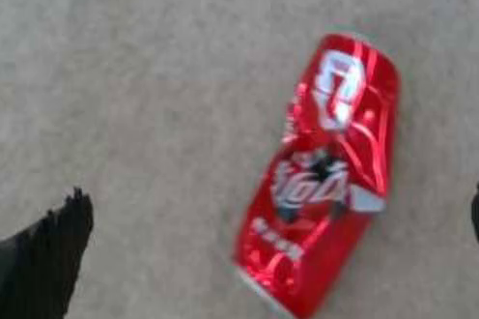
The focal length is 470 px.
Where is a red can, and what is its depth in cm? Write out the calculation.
Location: (323, 188)
Edge pixels: (275, 156), (386, 200)
Apparent size = √((386 - 275)² + (200 - 156)²) = 119 px
Actual size ≈ 6.8 cm
Depth = focal length × actual size / apparent size = 470 × 6.8 / 119 = 26.9 cm
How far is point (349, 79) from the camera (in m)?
0.285
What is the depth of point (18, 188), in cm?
35.9
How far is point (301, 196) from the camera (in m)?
0.273
